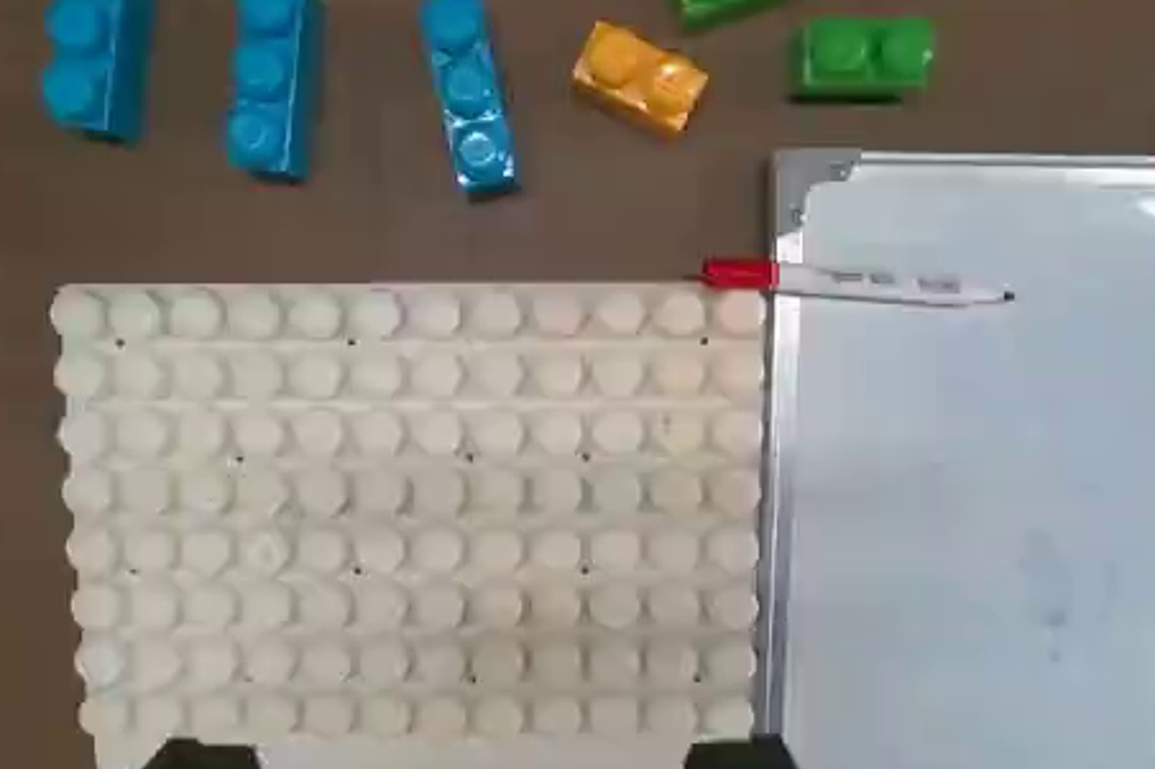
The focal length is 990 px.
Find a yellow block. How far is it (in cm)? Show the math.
Location: (640, 80)
Edge pixels: (584, 51), (694, 106)
Apparent size = sqrt((694 - 584)^2 + (106 - 51)^2) = 123 px
True size ≈ 6.0 cm
Depth = focal length * true size / apparent size = 990 * 6.0 / 123 = 48.3 cm
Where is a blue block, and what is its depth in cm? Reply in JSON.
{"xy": [100, 21], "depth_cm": 48.6}
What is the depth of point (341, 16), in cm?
53.0
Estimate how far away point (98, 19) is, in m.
0.48
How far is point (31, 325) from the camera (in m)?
0.55
